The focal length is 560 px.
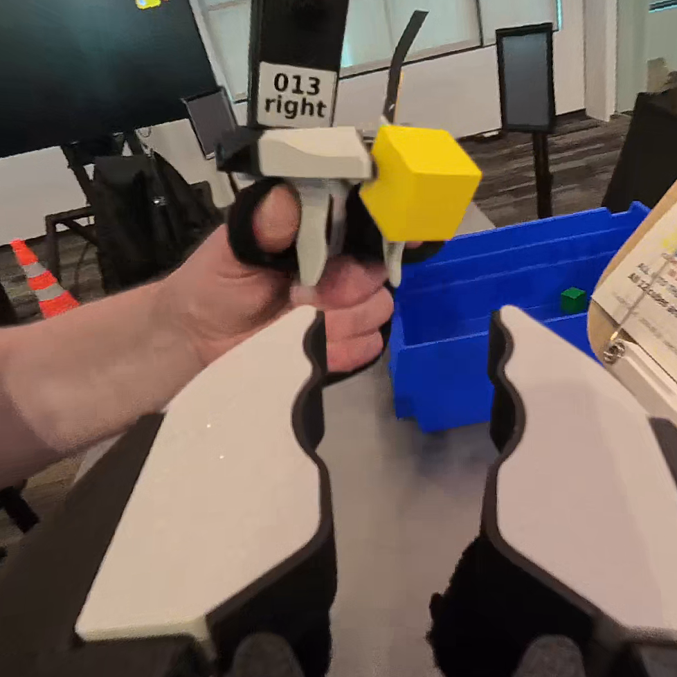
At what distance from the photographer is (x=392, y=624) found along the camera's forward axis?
1.170ft

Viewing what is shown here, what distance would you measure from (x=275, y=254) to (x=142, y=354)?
13.0 centimetres

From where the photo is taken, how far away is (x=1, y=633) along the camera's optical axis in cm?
6.6

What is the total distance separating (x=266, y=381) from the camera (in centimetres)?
10.3

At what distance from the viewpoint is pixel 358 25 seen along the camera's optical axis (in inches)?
181.81

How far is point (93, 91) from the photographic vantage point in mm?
3478

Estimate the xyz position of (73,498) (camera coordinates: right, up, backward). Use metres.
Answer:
(-0.036, -0.022, -0.082)

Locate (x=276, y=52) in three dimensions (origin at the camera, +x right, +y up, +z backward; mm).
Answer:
(-28, 138, -279)

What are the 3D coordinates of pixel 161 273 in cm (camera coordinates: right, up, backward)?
(-70.4, 26.1, -240.4)

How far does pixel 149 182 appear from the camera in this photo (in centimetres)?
222.6

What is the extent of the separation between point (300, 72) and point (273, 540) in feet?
0.873

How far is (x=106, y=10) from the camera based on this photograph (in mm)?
3283

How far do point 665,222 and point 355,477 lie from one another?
31.3 cm

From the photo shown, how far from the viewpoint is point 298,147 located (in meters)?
0.188

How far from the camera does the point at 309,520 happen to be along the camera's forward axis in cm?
7.5
